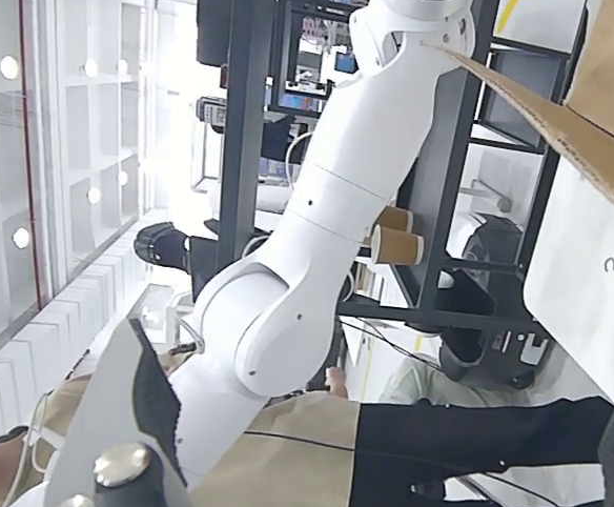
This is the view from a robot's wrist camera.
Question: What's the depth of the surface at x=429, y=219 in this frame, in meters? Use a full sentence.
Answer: In camera coordinates, the surface at x=429, y=219 has a depth of 0.859m.

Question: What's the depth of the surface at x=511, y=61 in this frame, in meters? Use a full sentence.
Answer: In camera coordinates, the surface at x=511, y=61 has a depth of 1.958m.

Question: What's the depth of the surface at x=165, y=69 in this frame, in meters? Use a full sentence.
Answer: In camera coordinates, the surface at x=165, y=69 has a depth of 5.483m.

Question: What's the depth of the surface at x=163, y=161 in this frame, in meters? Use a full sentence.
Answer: In camera coordinates, the surface at x=163, y=161 has a depth of 5.786m.

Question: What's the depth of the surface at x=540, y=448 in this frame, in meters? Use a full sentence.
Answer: In camera coordinates, the surface at x=540, y=448 has a depth of 1.055m.

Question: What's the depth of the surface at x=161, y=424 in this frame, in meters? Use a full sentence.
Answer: In camera coordinates, the surface at x=161, y=424 has a depth of 0.102m.

